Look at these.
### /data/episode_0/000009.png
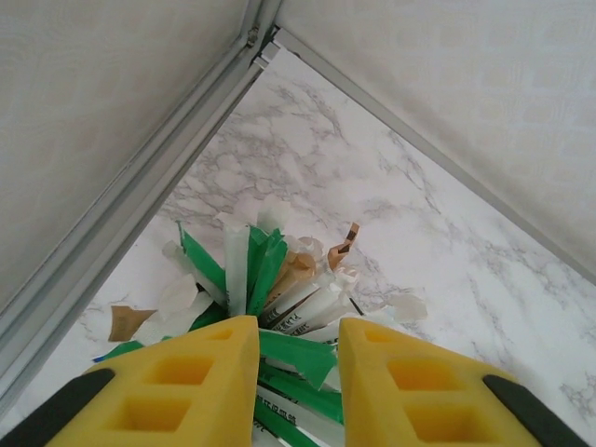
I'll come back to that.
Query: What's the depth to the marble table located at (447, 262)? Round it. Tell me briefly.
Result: About 46 centimeters.
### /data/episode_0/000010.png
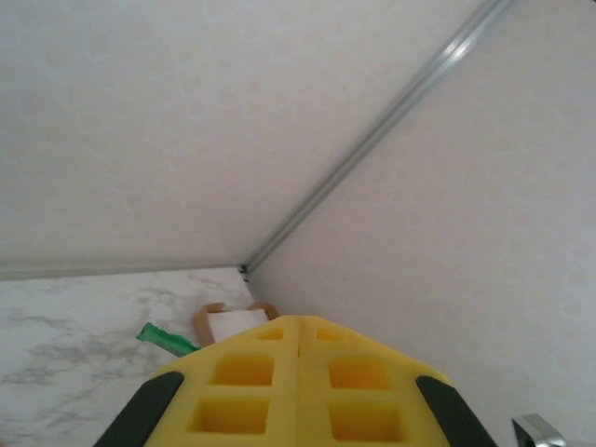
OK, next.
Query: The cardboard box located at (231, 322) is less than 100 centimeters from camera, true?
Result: Yes.
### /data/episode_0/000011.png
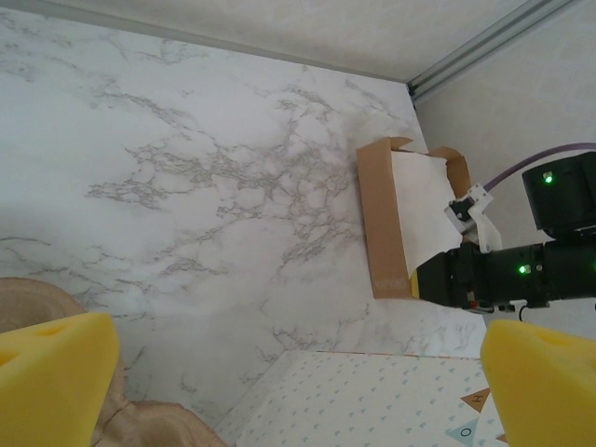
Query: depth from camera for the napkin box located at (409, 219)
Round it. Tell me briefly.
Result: Maybe 51 centimeters.
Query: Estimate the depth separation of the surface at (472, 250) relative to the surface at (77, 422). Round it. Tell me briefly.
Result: Around 28 centimeters deeper.
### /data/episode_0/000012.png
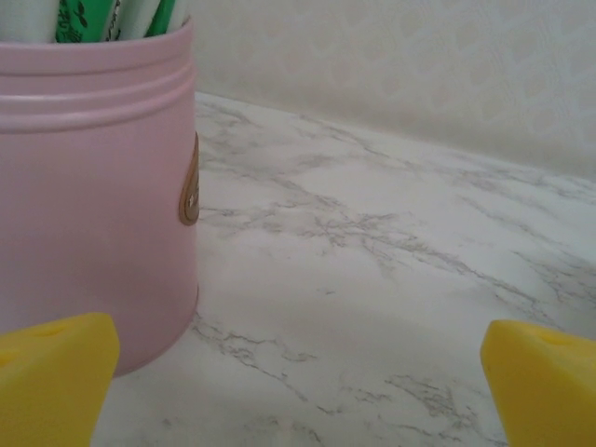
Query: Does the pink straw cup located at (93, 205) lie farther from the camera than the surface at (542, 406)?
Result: Yes.
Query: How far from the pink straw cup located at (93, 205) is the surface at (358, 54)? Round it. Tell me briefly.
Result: Estimated: 40 centimeters.
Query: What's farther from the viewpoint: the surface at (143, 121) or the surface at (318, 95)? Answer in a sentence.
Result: The surface at (318, 95) sits farther back.
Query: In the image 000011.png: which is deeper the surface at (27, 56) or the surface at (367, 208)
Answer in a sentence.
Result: The surface at (367, 208) is further.
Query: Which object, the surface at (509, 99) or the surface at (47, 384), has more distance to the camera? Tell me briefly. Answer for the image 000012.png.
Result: The surface at (509, 99), by depth.
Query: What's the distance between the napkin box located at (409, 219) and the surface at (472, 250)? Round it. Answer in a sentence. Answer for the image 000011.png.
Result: They're about 15 centimeters apart.
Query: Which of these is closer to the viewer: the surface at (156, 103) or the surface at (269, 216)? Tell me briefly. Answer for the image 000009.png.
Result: The surface at (269, 216), I think.
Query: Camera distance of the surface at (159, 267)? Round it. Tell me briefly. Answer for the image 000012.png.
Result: 16 centimeters from the camera.
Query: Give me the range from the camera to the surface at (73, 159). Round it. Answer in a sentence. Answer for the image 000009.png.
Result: The depth is 27 centimeters.
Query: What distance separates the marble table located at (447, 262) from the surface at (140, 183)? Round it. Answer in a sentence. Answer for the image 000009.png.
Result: I'd say 37 centimeters.
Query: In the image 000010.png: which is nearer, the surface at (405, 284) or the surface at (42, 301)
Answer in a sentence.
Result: That would be the surface at (42, 301).
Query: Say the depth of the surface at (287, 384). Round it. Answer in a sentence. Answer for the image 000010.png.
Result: Its depth is about 6 centimeters.
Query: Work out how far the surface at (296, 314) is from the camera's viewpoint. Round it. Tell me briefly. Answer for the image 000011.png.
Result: About 40 centimeters from the camera.
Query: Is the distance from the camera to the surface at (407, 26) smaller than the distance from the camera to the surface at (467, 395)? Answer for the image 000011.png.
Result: No.
